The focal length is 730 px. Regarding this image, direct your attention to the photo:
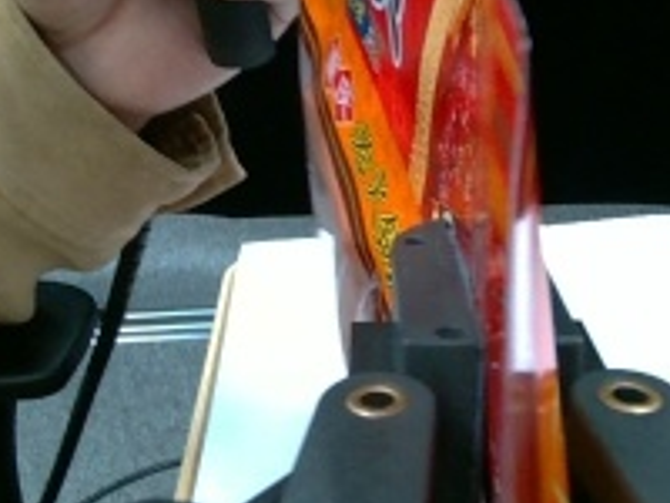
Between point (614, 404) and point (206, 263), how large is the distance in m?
1.569

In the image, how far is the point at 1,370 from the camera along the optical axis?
422mm

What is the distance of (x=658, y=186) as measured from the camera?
132.1cm

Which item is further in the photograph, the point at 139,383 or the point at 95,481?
the point at 139,383

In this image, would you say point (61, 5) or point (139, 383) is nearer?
point (61, 5)

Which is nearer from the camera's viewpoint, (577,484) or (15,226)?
(577,484)

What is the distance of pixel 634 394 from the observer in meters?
0.069

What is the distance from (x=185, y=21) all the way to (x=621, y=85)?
1105 mm

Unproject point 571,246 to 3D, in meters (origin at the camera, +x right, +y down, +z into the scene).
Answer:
(0.158, -0.003, 0.476)

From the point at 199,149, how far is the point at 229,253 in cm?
132.6

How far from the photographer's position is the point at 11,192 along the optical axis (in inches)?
11.98

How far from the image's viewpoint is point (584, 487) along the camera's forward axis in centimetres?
6.7

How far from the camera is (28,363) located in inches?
16.79

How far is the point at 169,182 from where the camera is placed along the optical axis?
305 mm

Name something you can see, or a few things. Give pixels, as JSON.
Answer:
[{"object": "orange-red film", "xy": [423, 41]}]

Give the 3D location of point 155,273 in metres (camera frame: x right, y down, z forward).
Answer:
(-0.380, 0.045, 1.601)

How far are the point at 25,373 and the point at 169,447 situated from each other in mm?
857

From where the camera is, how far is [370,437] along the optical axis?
6.5cm
